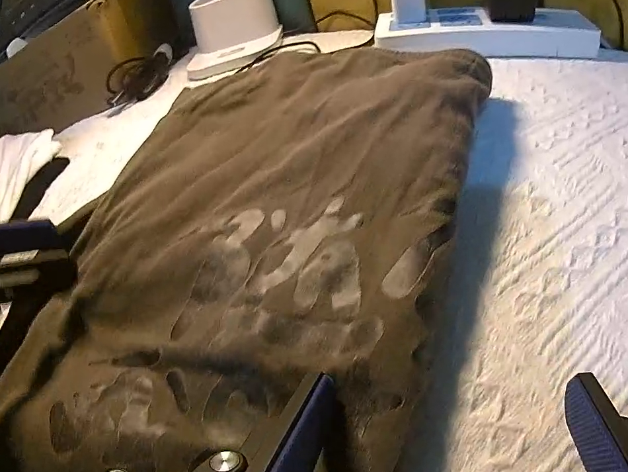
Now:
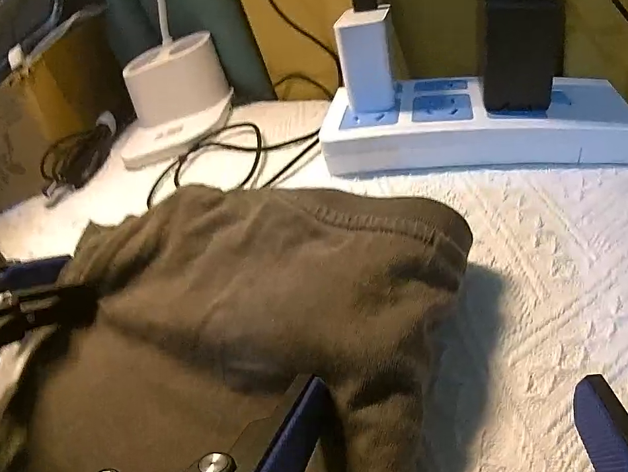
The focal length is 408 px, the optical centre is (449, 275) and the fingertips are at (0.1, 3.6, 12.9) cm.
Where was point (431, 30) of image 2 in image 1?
out of view
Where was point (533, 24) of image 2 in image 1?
out of view
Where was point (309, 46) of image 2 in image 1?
out of view
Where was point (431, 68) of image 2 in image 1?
[449, 1]
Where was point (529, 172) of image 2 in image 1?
[522, 61]
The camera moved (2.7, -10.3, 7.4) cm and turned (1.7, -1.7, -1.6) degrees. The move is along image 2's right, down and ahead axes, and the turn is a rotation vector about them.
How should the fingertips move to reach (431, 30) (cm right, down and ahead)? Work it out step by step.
In image 1: out of view, so can't triangulate
Depth by eye ≈ 22.4 cm
Right of the camera ≈ -1.1 cm
Down from the camera ≈ -15.5 cm
From the fingertips = (right, down, depth) - fingertips = (-1.1, -15.5, 22.4) - (0.1, 3.6, 12.9) = (-1.2, -19.1, 9.5) cm
Between the fingers? no
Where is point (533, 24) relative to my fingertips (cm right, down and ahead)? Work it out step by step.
In image 1: out of view, so can't triangulate
Depth by eye ≈ 17.0 cm
Right of the camera ≈ 4.2 cm
Down from the camera ≈ -12.3 cm
From the fingertips = (right, down, depth) - fingertips = (4.2, -12.3, 17.0) - (0.1, 3.6, 12.9) = (4.1, -15.9, 4.1) cm
Between the fingers? no
